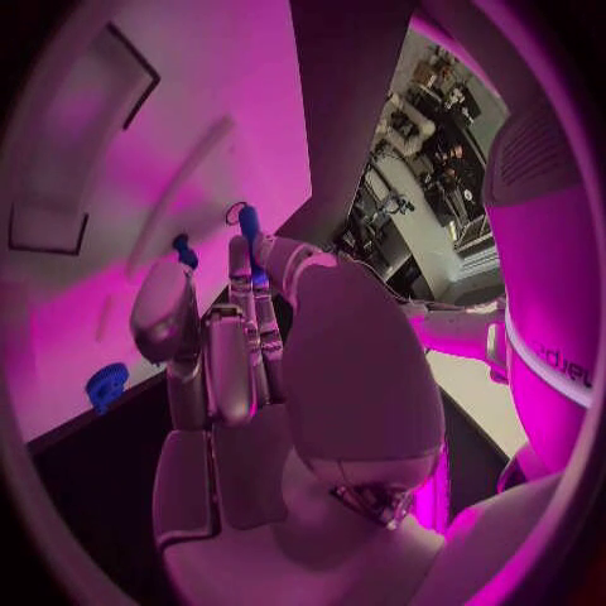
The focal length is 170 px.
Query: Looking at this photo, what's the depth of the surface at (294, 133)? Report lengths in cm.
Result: About 11.2 cm.
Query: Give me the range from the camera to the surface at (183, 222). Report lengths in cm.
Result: About 9.5 cm.
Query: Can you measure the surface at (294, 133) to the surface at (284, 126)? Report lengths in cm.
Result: About 1.5 cm.
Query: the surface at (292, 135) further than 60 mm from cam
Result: Yes.
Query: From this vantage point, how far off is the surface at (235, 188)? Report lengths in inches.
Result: About 4.5 in.
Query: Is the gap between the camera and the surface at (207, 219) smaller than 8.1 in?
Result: Yes.
